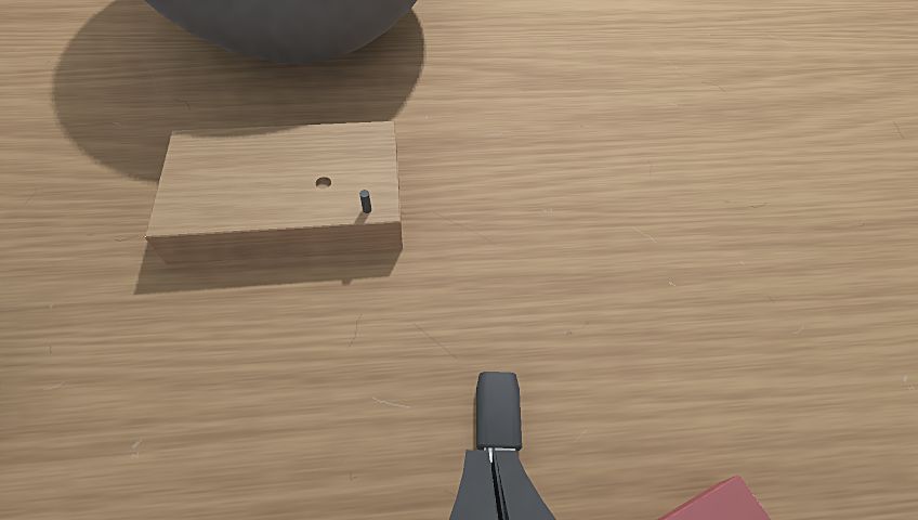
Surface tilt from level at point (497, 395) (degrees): 0°
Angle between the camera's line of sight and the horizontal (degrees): 58°
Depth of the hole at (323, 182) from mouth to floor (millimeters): 3 millimetres
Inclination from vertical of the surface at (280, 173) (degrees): 90°
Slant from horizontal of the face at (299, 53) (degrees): 51°
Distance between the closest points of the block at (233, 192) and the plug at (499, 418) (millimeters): 73 millimetres
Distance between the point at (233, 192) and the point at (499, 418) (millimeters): 154 millimetres
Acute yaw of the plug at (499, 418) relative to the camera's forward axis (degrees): 3°
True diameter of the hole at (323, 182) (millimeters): 7 millimetres
